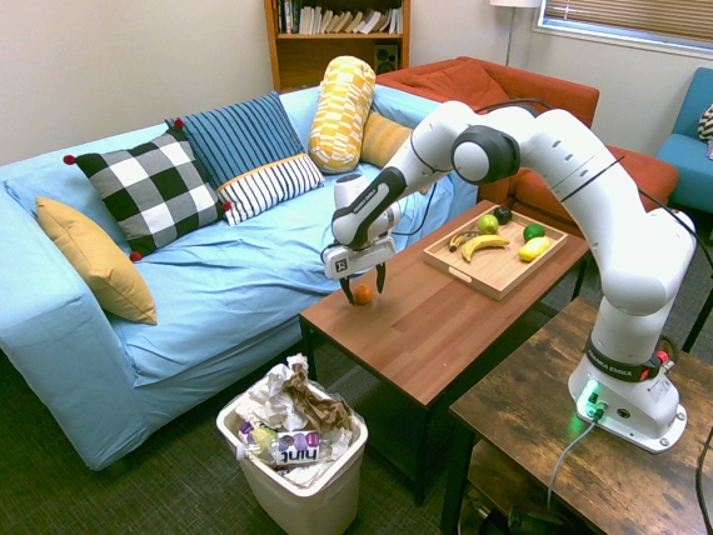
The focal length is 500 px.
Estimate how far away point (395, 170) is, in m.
0.996
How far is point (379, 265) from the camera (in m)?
1.351
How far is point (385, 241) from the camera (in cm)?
132.2
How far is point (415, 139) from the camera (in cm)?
97.6
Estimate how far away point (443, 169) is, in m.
0.988
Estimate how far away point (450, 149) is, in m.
0.940
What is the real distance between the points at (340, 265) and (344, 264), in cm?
1.1
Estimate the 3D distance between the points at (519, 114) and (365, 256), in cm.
58.6
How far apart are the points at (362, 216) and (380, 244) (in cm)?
25.5
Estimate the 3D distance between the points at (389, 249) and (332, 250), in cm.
16.3
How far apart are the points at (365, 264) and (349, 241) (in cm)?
20.9
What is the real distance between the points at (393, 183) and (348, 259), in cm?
34.7
